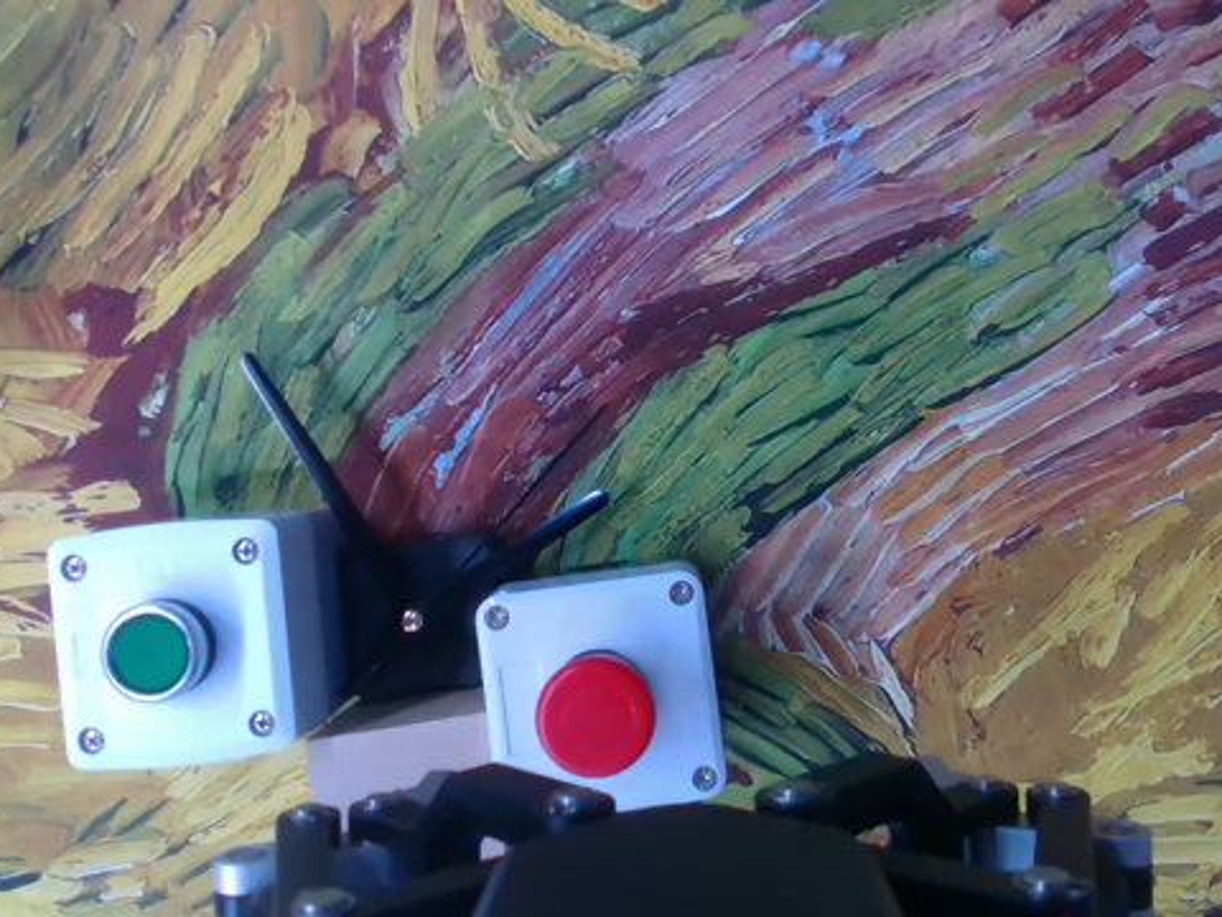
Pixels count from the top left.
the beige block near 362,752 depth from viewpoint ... 36.6 cm.
